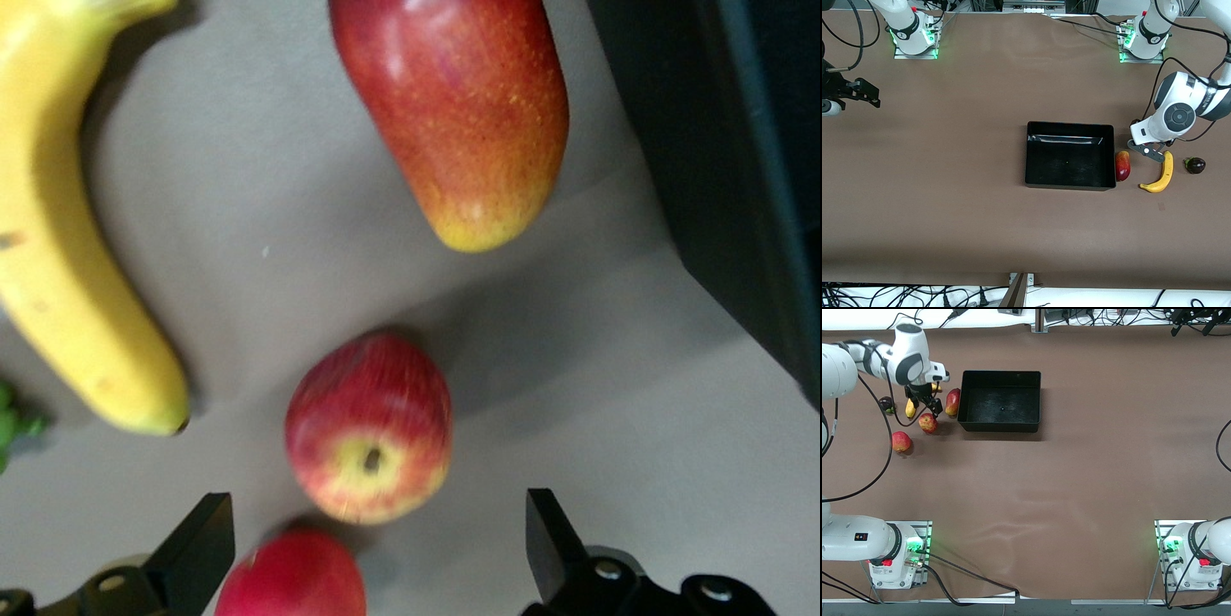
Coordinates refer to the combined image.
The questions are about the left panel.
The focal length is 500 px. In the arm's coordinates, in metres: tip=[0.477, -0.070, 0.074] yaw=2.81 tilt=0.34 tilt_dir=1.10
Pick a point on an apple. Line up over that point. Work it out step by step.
Apple: pixel (369, 428)
Where the gripper would land: (389, 454)
Error right in the picture ≈ -0.006 m
Error up in the picture ≈ 0.012 m
Picture right, in the arm's axes = (cos(yaw), sin(yaw)) = (cos(2.81), sin(2.81)) = (-0.946, 0.326)
Picture up, in the arm's axes = (-sin(yaw), cos(yaw)) = (-0.326, -0.946)
Move = error right × picture right + error up × picture up = -0.006 × (-0.946, 0.326) + 0.012 × (-0.326, -0.946) = (0.002, -0.013) m
Target = tip + move = (0.477, -0.070) + (0.002, -0.013) = (0.479, -0.083) m
Length of the move = √(0.002² + (-0.013)²) = 0.013 m
Lined up to begin with (within 0.02 m)? 0.013 < 0.02, so yes
